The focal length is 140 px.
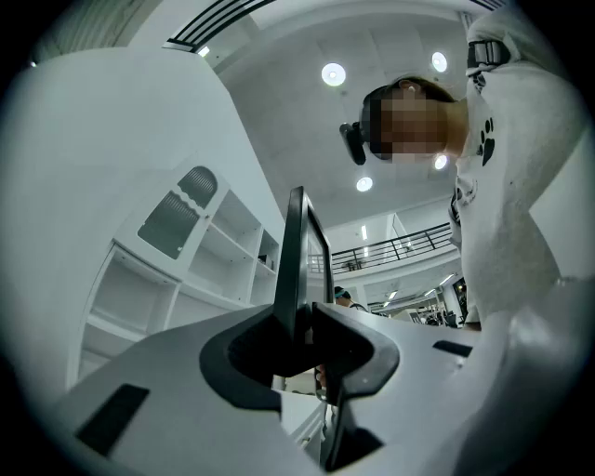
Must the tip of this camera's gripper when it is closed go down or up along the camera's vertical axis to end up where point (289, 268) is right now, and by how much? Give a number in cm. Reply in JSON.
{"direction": "up", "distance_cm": 2.9}

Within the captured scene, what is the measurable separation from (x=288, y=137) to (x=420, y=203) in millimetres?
4431

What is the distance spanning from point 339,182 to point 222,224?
2993 mm

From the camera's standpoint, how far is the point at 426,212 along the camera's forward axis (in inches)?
151.51

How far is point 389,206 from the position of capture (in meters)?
3.817

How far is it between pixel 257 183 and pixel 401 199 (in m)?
4.132

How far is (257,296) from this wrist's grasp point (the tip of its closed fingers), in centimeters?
107.7

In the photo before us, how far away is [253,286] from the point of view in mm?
1108

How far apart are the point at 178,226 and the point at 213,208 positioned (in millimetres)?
227

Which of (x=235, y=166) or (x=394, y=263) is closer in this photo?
(x=235, y=166)

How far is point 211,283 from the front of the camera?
80.7 cm

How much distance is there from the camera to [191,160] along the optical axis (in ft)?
1.938

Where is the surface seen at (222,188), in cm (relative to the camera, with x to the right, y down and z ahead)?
(-46.6, -30.0, 78.0)

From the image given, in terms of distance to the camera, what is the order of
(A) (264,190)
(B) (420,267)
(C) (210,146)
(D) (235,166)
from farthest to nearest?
(B) (420,267), (A) (264,190), (D) (235,166), (C) (210,146)

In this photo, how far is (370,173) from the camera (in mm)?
3103

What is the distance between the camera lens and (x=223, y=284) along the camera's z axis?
88.6cm

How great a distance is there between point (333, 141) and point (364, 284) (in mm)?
3541

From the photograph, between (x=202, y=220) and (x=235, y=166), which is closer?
(x=202, y=220)

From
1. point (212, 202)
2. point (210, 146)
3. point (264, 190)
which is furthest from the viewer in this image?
point (264, 190)

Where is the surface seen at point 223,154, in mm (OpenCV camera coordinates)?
(-721, -793, 1150)

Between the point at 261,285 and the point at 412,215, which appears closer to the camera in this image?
the point at 261,285

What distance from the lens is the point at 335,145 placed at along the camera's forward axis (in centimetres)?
226.0

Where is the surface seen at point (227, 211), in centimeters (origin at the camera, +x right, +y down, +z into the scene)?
(-53.0, -19.0, 97.6)

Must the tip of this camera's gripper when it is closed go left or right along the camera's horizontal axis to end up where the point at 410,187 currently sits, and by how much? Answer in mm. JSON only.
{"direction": "right", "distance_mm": 3213}

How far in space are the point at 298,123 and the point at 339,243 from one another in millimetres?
3982

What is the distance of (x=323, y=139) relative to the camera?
2180mm

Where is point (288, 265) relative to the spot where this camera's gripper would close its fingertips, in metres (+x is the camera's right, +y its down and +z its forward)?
(-0.016, -0.031, -0.002)
